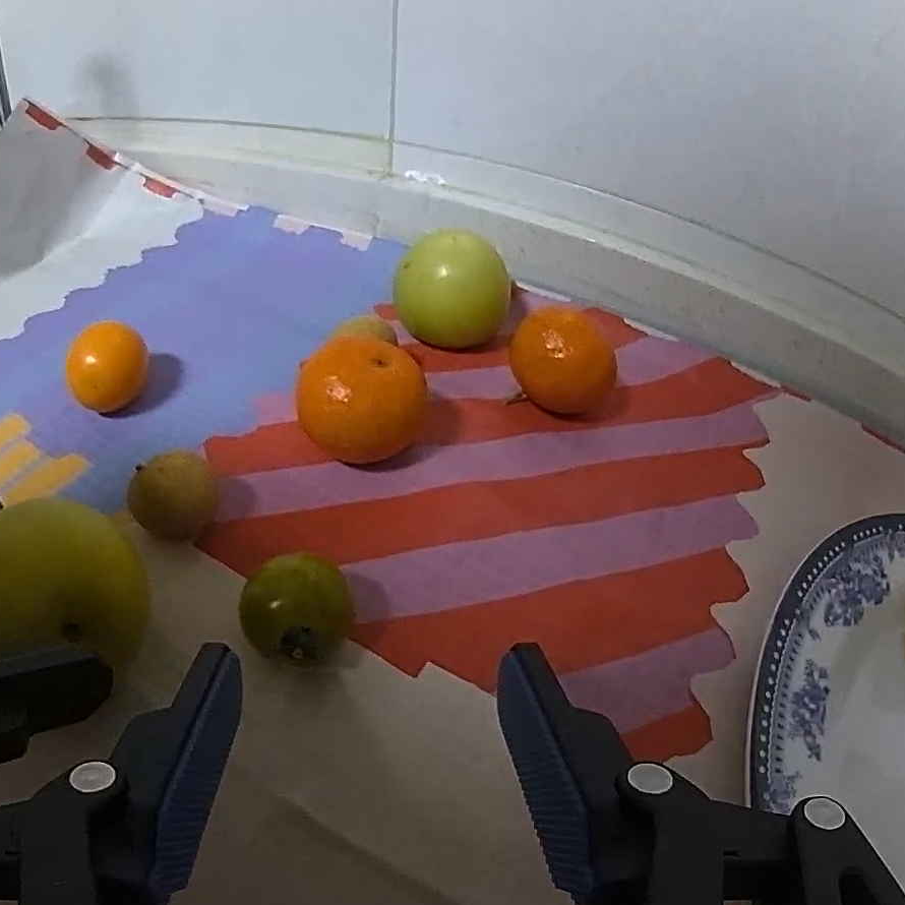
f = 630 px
### If you push the green apple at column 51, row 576 toward the centre of the photo, on which side of it are you, right or left?
left

### If the camera were pointing due north, would the green apple be west or east of the small orange at column 361, row 391?
west

